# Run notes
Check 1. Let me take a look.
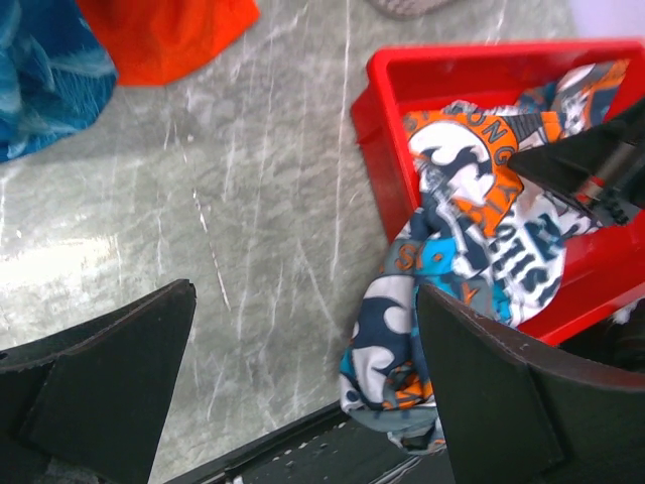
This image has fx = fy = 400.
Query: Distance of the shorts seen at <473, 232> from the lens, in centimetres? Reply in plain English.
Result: Looks like 31.7 centimetres.
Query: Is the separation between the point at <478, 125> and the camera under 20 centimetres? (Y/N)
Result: N
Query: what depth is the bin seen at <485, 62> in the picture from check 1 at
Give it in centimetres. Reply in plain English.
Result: Estimated at 39.0 centimetres.
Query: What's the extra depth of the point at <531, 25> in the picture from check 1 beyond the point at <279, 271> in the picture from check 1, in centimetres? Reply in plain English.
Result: Something like 19.0 centimetres.
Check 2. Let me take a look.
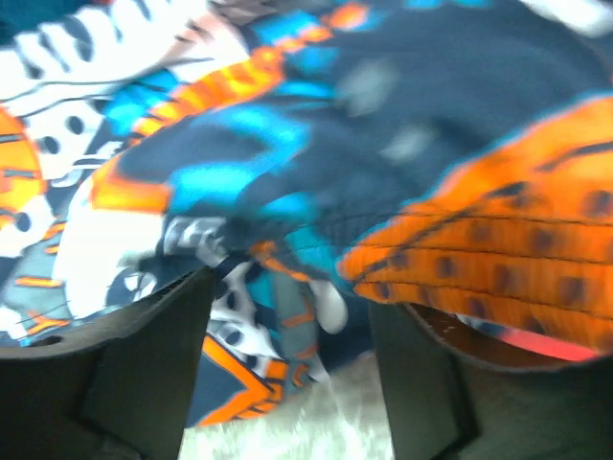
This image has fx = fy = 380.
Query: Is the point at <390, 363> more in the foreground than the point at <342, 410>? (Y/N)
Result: Y
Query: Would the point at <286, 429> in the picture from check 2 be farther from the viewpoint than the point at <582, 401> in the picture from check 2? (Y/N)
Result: Y
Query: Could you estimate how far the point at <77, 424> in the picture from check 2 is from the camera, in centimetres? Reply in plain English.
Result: It's roughly 6.5 centimetres from the lens.
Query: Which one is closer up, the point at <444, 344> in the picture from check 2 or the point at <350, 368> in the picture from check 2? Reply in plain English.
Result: The point at <444, 344> in the picture from check 2, it seems.
